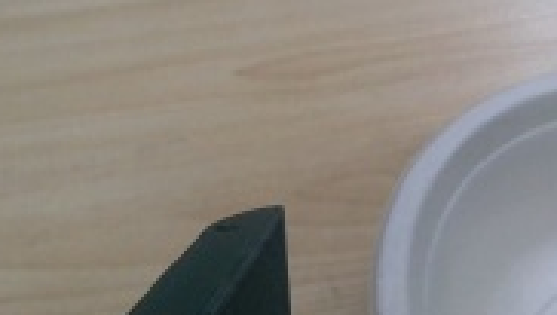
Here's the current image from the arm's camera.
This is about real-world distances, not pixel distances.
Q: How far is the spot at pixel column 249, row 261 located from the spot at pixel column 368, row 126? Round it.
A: 0.14 m
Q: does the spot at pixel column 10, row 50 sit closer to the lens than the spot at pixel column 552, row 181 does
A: no
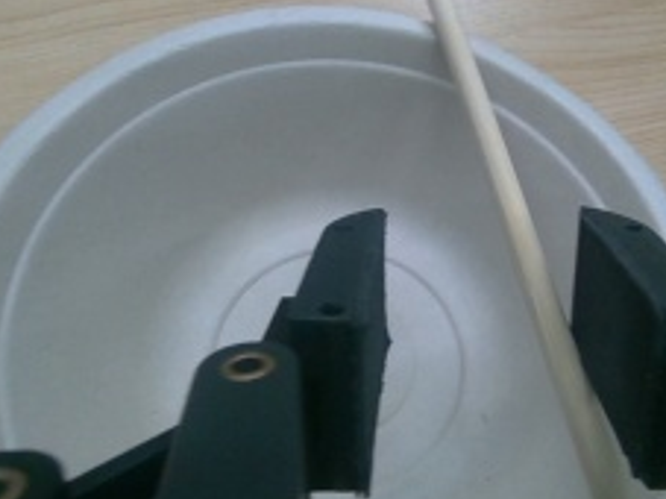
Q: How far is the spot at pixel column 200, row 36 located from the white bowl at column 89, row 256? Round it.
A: 0.05 m
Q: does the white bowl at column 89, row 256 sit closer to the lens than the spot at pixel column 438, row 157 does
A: yes
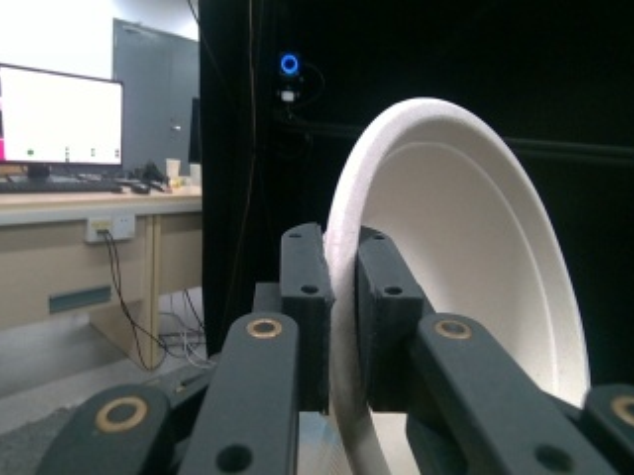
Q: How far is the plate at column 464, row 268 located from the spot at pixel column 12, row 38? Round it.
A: 4.43 m
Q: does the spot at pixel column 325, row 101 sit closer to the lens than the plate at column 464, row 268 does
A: no
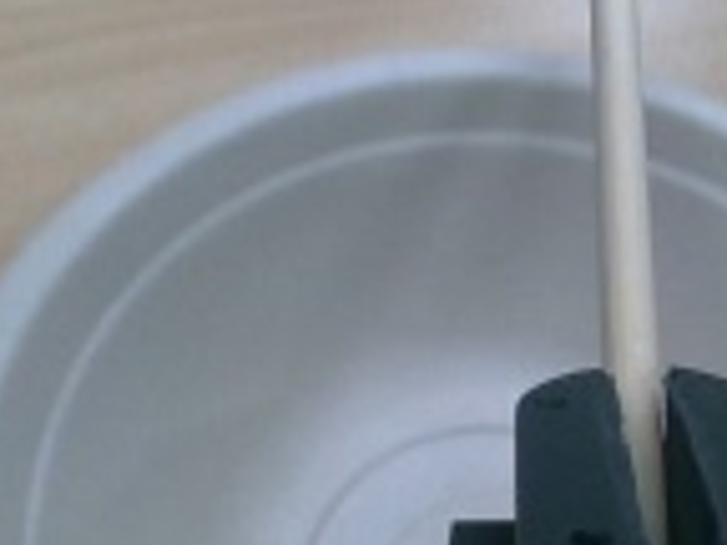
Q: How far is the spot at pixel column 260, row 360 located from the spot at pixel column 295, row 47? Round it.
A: 0.09 m
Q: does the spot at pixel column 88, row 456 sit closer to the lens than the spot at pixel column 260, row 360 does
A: yes
